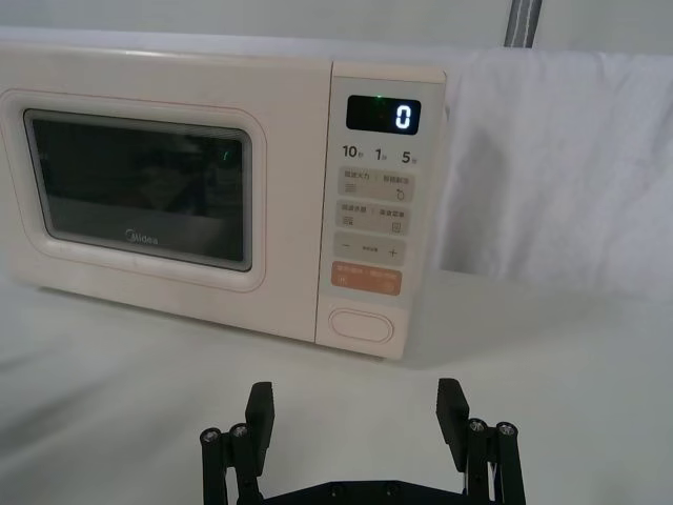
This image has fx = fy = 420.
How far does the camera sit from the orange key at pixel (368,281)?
Approximately 34.5 centimetres.
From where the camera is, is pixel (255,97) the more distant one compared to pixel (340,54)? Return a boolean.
false
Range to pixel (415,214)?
Roughly 31.7 centimetres from the viewpoint.
